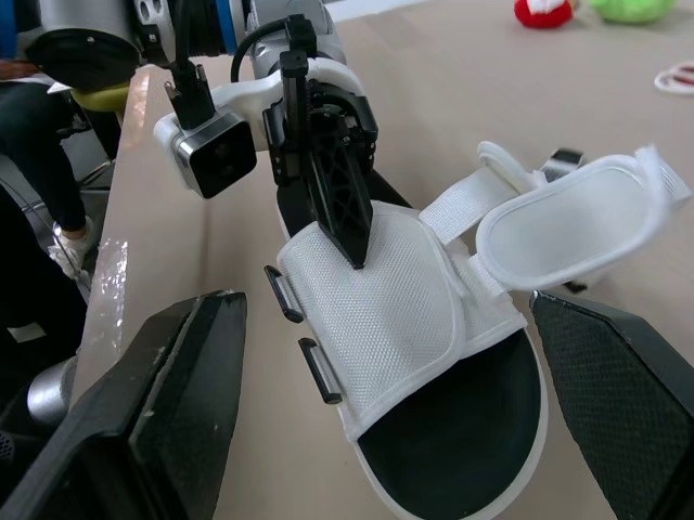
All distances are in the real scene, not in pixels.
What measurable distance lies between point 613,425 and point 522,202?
14.0 centimetres

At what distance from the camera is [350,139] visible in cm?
22.6

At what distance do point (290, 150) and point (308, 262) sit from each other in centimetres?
6.2

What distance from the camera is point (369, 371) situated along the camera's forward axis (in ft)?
0.597

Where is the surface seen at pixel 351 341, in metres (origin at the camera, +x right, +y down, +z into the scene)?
(0.002, 0.035, 0.189)

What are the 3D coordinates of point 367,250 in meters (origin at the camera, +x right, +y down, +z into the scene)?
(0.009, -0.006, 0.205)

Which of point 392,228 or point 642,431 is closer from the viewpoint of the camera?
point 642,431

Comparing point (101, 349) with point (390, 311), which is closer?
point (390, 311)

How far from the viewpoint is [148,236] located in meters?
0.345

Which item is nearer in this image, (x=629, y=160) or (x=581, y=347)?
(x=581, y=347)

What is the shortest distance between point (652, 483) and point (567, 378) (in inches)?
1.03

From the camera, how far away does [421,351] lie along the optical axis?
182 mm

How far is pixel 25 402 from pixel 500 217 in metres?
0.366

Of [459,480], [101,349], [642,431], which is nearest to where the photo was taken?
[642,431]

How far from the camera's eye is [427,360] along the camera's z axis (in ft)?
0.592

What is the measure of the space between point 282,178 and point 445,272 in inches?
4.14

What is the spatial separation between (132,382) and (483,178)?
206mm

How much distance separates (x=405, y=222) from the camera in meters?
0.214

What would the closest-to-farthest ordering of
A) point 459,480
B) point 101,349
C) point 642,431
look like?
point 642,431 < point 459,480 < point 101,349

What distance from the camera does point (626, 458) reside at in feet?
0.223

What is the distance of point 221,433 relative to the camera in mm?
77

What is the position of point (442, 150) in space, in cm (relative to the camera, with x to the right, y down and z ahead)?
(8.3, -9.9, 37.0)

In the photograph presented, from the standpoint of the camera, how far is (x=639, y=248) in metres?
0.168
